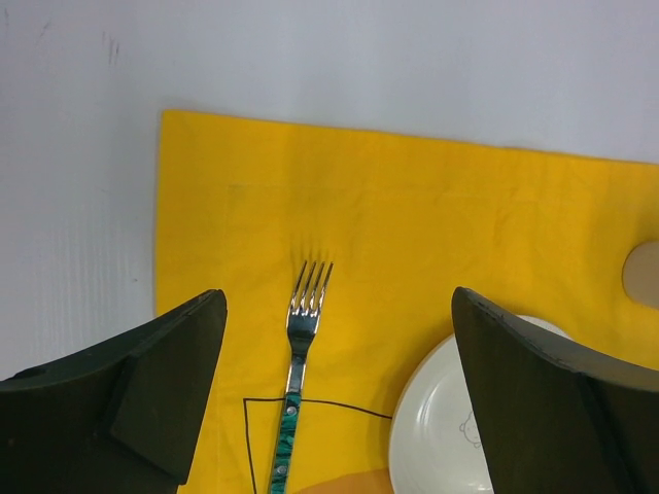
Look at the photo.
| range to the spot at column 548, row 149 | 13.5 inches |
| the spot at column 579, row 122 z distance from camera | 13.7 inches |
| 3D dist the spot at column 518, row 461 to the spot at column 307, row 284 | 8.2 inches |
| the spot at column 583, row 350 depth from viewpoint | 3.5 inches |
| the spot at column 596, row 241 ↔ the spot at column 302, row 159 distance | 11.0 inches |
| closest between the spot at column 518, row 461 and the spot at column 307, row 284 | the spot at column 518, row 461 |
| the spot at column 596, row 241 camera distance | 14.3 inches |
